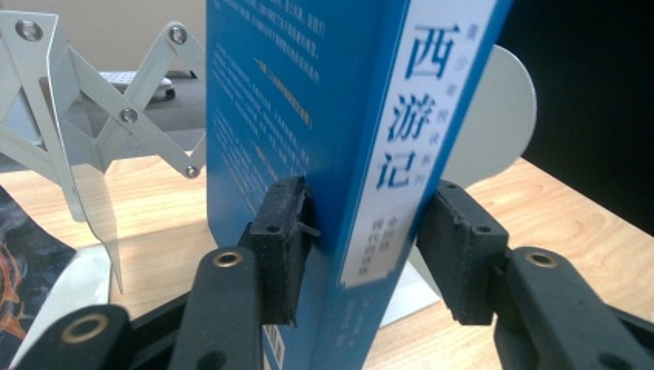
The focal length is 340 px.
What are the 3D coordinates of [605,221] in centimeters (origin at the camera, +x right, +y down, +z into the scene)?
(31.5, 4.2, 37.5)

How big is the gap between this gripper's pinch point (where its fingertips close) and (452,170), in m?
0.130

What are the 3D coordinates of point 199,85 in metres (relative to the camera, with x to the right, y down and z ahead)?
(-0.763, -0.595, 2.001)

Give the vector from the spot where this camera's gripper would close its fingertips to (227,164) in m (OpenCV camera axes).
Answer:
(-0.069, -0.018, 0.083)

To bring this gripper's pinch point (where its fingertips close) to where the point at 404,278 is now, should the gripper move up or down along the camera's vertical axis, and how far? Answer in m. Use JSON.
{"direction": "down", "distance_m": 0.067}

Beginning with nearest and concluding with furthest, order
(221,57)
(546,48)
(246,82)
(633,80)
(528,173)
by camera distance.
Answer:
(246,82)
(221,57)
(528,173)
(633,80)
(546,48)

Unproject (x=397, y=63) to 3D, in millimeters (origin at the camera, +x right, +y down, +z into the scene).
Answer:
(16, -28, 78)

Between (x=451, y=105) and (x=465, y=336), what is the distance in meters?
0.206

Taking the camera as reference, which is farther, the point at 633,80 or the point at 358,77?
the point at 633,80

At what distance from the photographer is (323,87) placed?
79 mm

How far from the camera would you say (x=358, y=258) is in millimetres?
87

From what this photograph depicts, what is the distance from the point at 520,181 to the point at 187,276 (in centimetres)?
39.5

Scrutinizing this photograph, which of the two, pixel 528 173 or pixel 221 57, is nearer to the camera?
pixel 221 57

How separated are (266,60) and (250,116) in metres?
0.038

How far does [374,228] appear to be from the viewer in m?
0.084

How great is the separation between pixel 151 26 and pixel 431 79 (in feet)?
4.510

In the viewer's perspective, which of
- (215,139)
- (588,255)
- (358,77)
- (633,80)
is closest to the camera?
(358,77)

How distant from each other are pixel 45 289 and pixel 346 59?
243 millimetres

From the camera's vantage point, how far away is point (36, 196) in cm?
27.2

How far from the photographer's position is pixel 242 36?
0.457ft

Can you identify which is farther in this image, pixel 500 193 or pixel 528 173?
pixel 528 173

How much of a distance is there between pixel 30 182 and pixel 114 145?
0.447ft

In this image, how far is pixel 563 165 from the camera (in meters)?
0.787

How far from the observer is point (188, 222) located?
0.277 m

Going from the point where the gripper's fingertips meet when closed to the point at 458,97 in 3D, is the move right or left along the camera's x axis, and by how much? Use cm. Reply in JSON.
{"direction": "right", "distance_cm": 2.1}

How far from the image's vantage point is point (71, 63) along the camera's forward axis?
0.582 feet

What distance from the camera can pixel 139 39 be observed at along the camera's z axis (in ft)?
3.868
